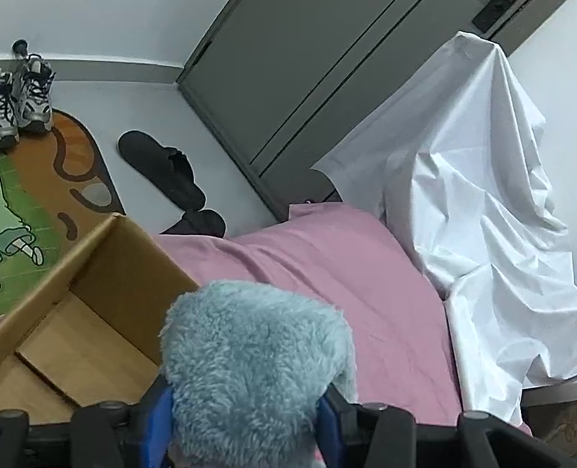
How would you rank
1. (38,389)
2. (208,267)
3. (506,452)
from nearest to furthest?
(506,452) < (38,389) < (208,267)

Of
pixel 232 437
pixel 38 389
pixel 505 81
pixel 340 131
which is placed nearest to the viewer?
pixel 232 437

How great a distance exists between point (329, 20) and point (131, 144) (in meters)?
0.63

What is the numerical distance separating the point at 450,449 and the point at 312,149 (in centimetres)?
123.9

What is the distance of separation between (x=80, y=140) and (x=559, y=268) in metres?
1.13

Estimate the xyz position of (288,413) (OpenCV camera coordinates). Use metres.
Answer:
(0.001, 0.049, 0.122)

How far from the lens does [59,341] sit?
26.9 centimetres

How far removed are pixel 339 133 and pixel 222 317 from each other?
1.16m

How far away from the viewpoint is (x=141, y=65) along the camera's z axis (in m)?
1.32

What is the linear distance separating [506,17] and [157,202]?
37.95 inches

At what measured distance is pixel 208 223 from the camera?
1.11m

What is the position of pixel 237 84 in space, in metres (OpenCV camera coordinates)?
(-0.153, -0.469, 1.396)

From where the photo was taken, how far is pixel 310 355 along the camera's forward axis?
13.0 centimetres

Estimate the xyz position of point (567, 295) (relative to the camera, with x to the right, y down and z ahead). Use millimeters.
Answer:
(504, 98, 721)

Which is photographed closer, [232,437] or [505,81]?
[232,437]

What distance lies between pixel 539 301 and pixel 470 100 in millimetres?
360

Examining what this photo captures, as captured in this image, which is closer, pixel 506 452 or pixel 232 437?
pixel 506 452

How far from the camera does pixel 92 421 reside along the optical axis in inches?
3.35

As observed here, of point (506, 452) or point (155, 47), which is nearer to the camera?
point (506, 452)

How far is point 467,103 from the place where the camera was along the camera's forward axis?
67.8 centimetres

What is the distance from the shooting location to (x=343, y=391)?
0.444ft

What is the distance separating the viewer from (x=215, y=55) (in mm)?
1421

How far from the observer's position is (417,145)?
27.42 inches
